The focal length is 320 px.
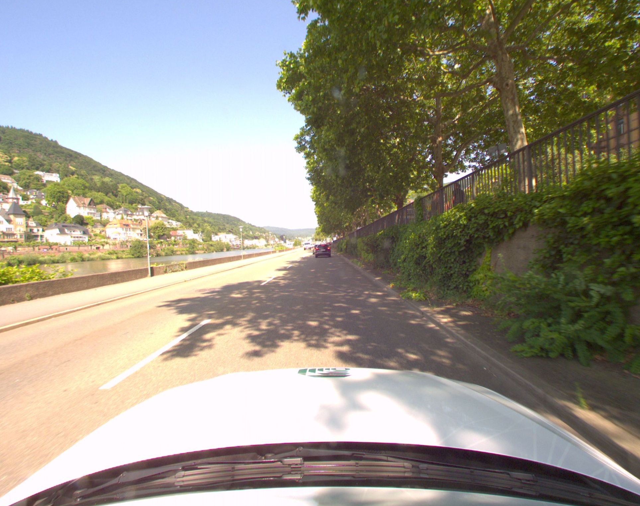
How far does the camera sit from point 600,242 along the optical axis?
350cm

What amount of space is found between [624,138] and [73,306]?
12533mm

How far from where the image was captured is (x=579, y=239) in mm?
3878

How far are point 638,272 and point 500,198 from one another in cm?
302

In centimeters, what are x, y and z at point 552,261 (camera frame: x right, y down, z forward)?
(293, 11, 407)

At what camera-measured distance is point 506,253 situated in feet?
19.1

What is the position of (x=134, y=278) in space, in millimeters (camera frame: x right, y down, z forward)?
(-9725, 1337, 16859)

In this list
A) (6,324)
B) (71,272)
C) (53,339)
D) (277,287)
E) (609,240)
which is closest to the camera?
(609,240)

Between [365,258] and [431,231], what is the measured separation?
619 inches

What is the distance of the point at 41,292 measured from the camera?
37.1ft

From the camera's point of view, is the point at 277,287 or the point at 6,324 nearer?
the point at 6,324

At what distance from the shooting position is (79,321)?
7.69 meters

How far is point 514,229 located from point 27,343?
29.4 ft

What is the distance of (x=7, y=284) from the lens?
35.7 ft

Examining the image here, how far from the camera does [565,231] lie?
3.89 metres

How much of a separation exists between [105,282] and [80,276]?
58.3 inches

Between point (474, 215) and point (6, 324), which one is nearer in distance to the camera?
point (474, 215)

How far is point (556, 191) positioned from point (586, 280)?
1123 mm

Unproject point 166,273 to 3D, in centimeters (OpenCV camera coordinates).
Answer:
(-966, 125, 2030)

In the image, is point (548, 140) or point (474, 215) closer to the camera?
point (548, 140)

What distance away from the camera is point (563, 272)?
14.3 ft

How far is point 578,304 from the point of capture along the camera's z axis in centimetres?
362

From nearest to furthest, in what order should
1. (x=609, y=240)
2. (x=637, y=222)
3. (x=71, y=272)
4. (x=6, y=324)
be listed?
(x=637, y=222) < (x=609, y=240) < (x=6, y=324) < (x=71, y=272)
